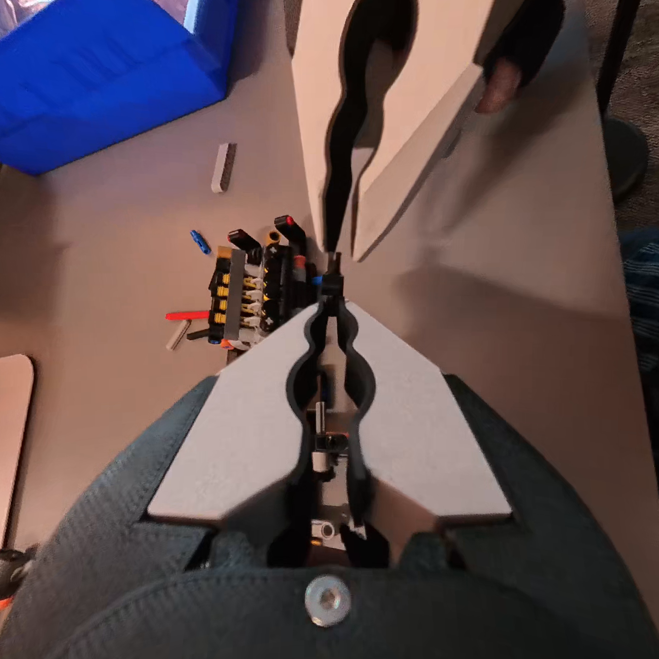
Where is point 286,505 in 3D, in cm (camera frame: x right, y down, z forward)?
(-0.8, 3.4, 7.0)

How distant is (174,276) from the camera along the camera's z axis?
27.4 cm

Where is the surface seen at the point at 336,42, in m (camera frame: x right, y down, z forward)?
(0.002, -0.089, 0.119)

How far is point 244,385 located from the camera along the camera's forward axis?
3.61 inches

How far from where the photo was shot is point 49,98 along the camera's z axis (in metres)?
0.301

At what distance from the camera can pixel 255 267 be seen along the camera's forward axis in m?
0.219

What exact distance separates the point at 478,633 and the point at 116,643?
0.044 meters

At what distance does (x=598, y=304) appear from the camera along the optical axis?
15.7 cm

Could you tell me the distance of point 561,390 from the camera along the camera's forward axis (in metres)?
0.154

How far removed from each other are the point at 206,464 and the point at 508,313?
0.491ft

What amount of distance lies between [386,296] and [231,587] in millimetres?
165

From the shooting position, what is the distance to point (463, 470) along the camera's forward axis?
7.0 centimetres

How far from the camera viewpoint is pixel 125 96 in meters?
0.299

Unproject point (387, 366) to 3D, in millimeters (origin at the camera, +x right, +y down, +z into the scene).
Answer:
(16, 10, 97)

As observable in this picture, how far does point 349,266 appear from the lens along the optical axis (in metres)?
0.214

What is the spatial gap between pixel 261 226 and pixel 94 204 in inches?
7.86
